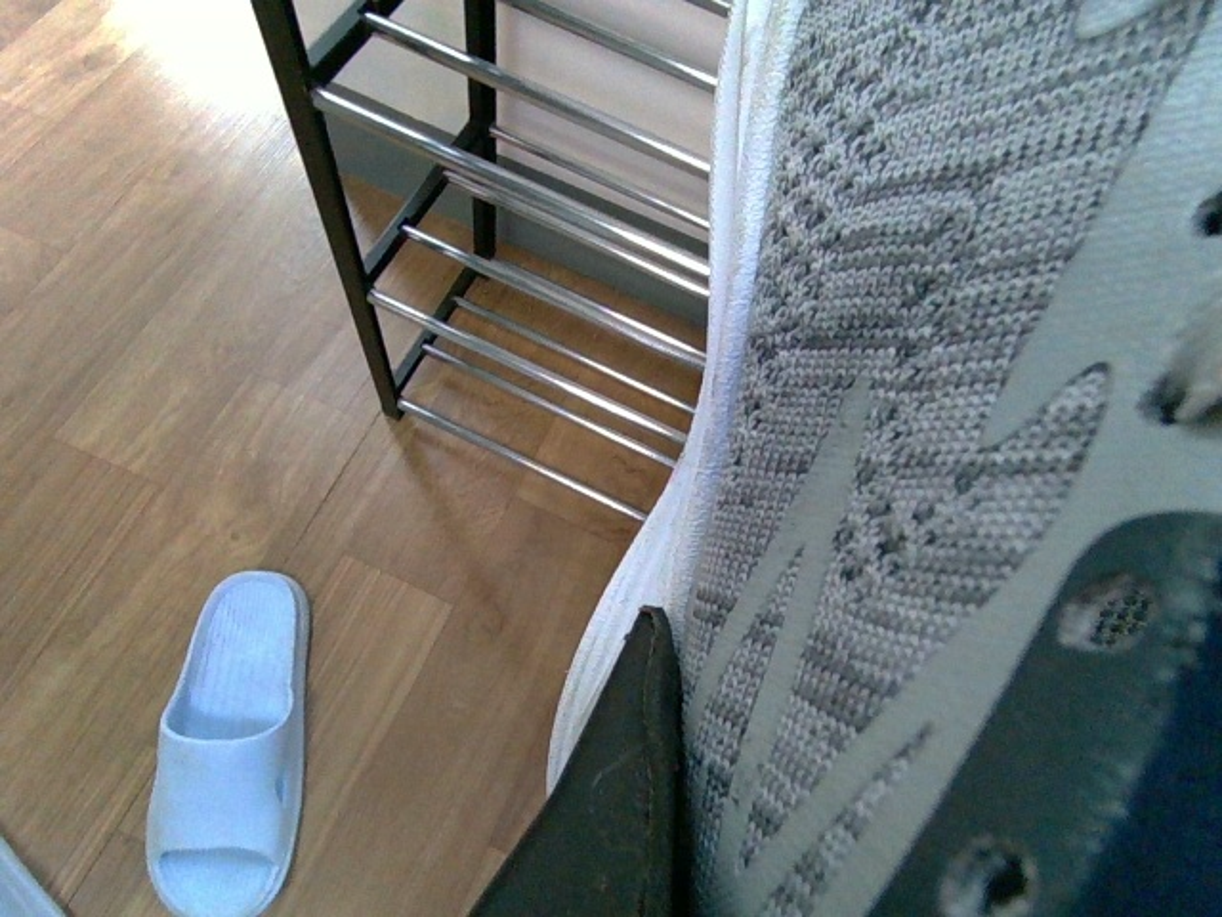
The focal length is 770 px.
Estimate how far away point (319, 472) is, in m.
0.689
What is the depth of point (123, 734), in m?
0.579
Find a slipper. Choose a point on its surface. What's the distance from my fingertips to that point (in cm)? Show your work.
Where the fingertips would meet: at (676, 628), depth: about 10.2 cm
Slipper: at (231, 746), depth: about 56.5 cm
Forward = object depth - fingertip depth = 56.5 - 10.2 = 46.3 cm
Right of the fingertips: about -29.1 cm
Down from the fingertips: about 18.7 cm
Distance = sqrt(forward^2 + right^2 + down^2) = sqrt(46.3^2 + (-29.1)^2 + 18.7^2) = 57.8 cm
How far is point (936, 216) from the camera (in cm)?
7.3
